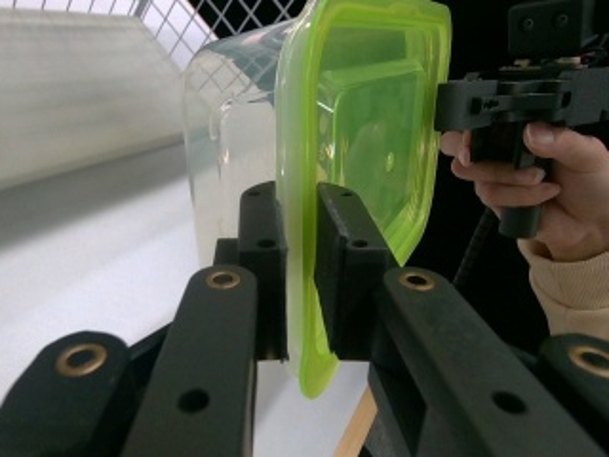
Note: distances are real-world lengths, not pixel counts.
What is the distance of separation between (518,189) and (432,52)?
4.88 inches

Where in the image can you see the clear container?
(231,141)

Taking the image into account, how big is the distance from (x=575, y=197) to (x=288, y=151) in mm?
257

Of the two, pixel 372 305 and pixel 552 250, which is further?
pixel 552 250

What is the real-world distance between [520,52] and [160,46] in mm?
370

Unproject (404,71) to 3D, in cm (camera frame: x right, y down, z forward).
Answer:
(4.6, -7.4, 19.8)

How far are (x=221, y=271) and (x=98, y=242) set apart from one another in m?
0.25

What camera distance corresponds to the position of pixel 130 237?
12.03 inches

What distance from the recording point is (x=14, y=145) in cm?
27.6

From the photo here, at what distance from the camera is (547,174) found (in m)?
0.28

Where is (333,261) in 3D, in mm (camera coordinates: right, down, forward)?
(6, 7, 88)

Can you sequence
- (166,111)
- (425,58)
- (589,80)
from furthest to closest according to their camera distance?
(166,111) > (589,80) > (425,58)

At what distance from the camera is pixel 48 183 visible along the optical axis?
0.919 feet

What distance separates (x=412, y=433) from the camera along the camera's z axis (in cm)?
6.8

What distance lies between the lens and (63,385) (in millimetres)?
51

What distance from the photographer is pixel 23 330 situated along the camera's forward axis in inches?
8.79

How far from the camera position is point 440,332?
2.54 inches

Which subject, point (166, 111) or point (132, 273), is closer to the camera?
point (132, 273)
